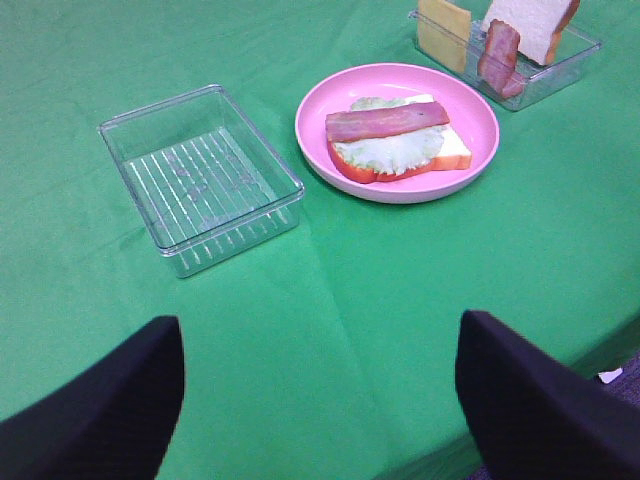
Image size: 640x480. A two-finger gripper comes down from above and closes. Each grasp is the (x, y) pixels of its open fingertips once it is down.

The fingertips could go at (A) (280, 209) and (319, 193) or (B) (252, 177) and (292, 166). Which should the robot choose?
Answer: B

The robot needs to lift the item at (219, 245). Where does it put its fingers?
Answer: [[242, 172], [289, 155]]

